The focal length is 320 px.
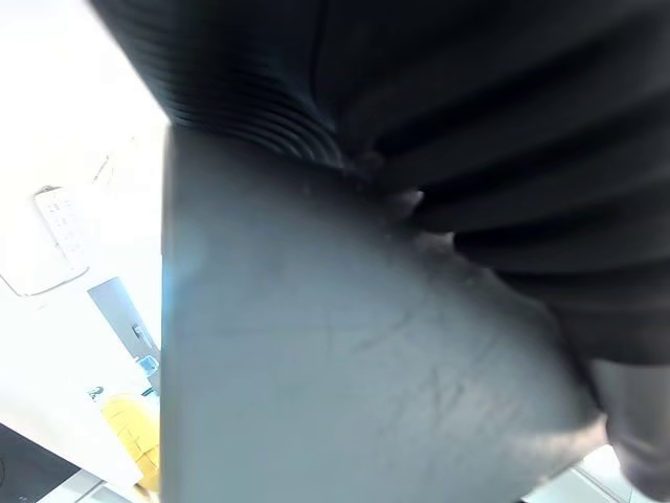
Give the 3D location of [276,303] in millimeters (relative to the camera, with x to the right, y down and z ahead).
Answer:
(-14, 9, 69)

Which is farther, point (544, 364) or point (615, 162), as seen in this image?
point (544, 364)

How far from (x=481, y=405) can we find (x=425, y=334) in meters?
0.021

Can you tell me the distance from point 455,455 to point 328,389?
3.4 cm

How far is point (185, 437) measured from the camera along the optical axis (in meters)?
0.060

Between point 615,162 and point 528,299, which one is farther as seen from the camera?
point 528,299

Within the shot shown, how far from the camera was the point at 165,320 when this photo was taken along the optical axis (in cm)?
6.4

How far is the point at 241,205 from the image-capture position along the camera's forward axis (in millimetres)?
73

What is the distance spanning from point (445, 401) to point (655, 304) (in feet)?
0.149

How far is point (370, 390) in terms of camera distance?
7.1 cm

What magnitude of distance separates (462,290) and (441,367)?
0.019 meters

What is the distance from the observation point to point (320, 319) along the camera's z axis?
7.0cm

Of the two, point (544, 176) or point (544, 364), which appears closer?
point (544, 176)

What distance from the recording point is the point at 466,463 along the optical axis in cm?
7.3

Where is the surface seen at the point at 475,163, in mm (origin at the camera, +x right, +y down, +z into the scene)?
(24, -18, 58)

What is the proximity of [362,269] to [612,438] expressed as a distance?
0.078 m

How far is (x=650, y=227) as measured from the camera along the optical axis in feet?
0.175

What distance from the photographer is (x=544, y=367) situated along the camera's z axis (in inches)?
3.09

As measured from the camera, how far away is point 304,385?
0.223ft

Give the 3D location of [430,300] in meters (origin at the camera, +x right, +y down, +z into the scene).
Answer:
(0.021, 0.009, 0.076)
